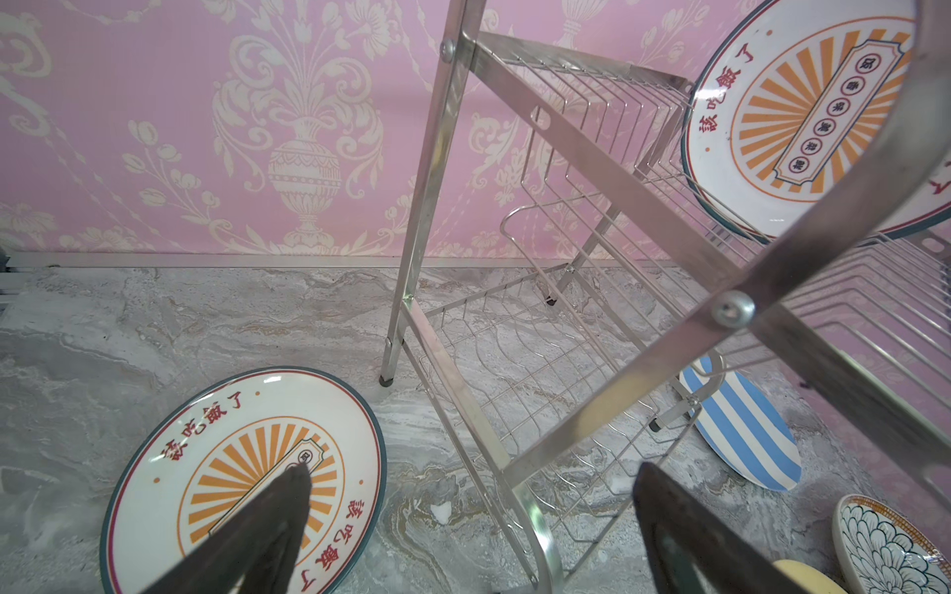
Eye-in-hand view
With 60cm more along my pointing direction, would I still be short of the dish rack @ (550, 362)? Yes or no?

No.

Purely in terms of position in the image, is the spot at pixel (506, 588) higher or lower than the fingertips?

The spot at pixel (506, 588) is lower in the image.

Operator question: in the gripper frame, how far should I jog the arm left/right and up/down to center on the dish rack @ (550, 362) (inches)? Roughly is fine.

Move the gripper 5in to the right and 9in down.

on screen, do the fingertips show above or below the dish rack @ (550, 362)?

The fingertips appear below the dish rack @ (550, 362) in the photo.

